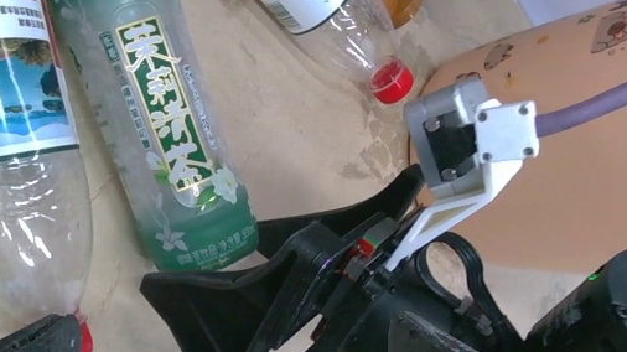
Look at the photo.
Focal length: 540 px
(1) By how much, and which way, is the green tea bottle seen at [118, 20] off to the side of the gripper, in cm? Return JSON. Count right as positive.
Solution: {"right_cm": -5.9}
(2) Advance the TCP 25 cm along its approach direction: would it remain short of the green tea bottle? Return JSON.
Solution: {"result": false}
